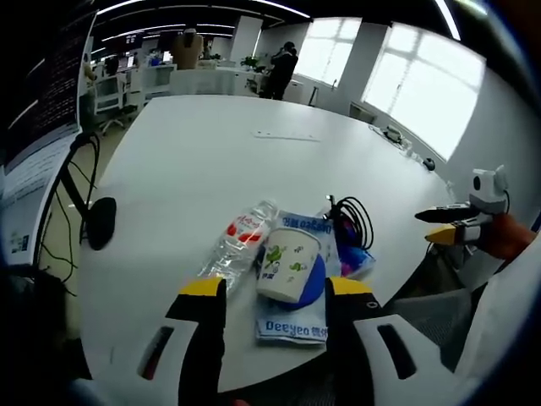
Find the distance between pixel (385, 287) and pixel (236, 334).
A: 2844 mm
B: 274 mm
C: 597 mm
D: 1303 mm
B
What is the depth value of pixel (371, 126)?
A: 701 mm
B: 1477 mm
B
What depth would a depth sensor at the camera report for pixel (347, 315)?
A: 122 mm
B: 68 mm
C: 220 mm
B
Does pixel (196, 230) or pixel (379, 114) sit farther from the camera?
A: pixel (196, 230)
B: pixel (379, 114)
B
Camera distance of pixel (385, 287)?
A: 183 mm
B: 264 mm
B
